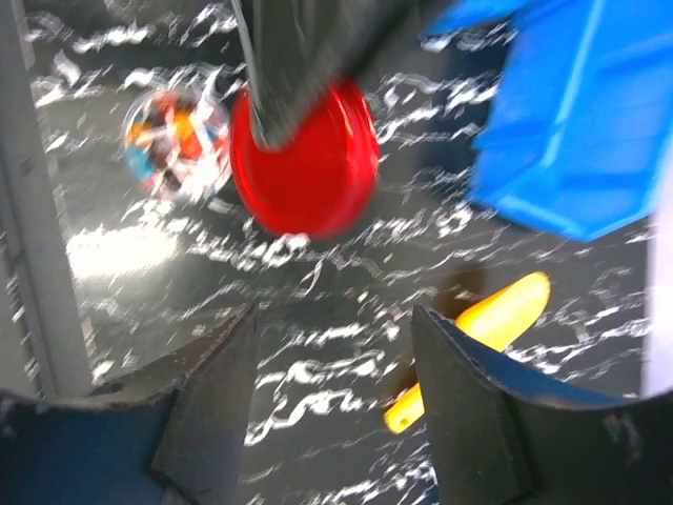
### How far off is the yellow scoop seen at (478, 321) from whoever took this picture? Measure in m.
0.439 meters

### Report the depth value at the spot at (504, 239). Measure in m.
0.488 meters

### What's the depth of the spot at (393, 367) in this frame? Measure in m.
0.461 meters

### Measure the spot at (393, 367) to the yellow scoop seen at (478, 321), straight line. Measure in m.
0.106 meters

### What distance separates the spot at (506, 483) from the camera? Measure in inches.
2.6 inches

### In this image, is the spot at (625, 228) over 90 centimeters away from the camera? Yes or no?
no

